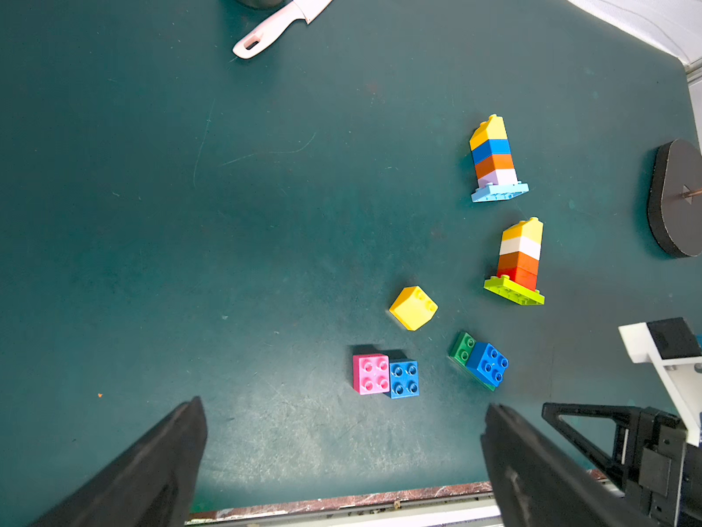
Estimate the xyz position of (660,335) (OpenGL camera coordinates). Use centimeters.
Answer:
(27.2, -5.9, -26.5)

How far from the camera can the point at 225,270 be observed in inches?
10.81

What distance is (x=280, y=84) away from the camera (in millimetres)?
317

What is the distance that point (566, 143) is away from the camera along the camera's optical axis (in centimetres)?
44.9

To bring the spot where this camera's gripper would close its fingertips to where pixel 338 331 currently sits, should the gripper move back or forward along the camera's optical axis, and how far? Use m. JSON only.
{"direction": "forward", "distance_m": 0.204}

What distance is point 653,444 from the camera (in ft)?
0.795

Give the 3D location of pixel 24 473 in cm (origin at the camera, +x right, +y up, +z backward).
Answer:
(-24.0, -14.4, -21.5)

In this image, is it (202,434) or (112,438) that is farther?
(112,438)

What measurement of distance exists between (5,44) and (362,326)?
397 millimetres

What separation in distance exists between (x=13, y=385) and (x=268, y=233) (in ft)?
0.718

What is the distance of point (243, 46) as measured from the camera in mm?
304

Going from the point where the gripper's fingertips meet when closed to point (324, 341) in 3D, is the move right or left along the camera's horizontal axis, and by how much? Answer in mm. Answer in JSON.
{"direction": "left", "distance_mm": 25}

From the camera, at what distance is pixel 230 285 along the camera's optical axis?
274 mm

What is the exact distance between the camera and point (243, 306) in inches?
10.84

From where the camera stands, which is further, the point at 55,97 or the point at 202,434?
the point at 55,97

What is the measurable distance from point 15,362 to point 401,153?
39.4 cm

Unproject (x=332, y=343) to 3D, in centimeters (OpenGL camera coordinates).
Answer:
(-1.9, -7.5, -29.7)

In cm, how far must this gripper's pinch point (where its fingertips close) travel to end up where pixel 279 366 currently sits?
19.8

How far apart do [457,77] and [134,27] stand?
37.7 cm

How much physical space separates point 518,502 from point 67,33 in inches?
17.24

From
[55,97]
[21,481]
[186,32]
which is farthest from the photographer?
[186,32]

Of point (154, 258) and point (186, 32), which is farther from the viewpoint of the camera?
point (186, 32)

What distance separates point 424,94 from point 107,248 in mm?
380

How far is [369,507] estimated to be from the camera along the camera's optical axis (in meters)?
0.291

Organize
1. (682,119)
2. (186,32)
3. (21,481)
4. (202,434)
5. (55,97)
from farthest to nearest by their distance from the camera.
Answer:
(682,119), (186,32), (55,97), (21,481), (202,434)

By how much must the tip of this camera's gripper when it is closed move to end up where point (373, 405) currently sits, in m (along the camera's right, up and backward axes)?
(0.024, -0.085, -0.205)

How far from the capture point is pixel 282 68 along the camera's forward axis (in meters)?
0.320
